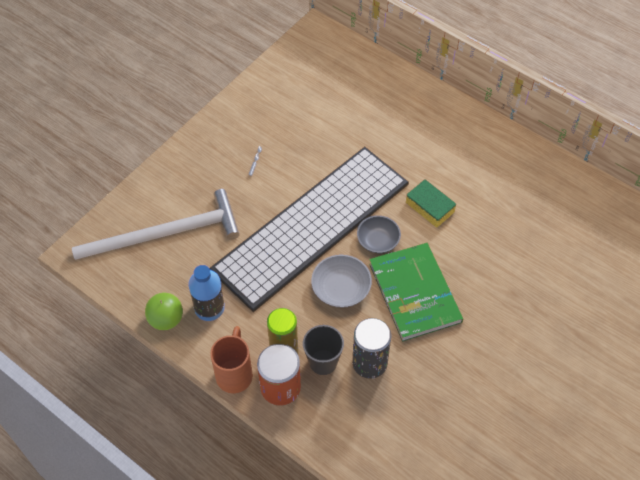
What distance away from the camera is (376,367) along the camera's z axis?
67.36 inches

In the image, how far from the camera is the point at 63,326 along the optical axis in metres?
2.673

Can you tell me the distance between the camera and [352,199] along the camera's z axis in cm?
194.8

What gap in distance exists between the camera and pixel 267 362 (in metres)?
1.652

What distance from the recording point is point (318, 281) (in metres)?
1.849

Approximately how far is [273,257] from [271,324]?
23.9 cm

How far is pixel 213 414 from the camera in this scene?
2531 mm

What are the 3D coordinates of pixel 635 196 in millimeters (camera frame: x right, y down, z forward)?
(653, -90, 1970)

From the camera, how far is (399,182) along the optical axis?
1.970 m

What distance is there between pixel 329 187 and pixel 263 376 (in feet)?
1.602

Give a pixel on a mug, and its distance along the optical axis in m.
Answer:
[231, 358], 1.765 m

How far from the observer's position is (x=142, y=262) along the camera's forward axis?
1.889 metres

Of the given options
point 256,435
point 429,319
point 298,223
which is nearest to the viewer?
point 429,319

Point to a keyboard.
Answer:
[308, 228]

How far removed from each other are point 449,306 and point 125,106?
165.6cm

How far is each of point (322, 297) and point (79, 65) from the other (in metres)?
1.738

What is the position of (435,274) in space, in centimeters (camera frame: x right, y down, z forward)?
(22.5, 6.7, 185.1)

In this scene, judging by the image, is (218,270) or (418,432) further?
(218,270)

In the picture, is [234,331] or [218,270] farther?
[218,270]
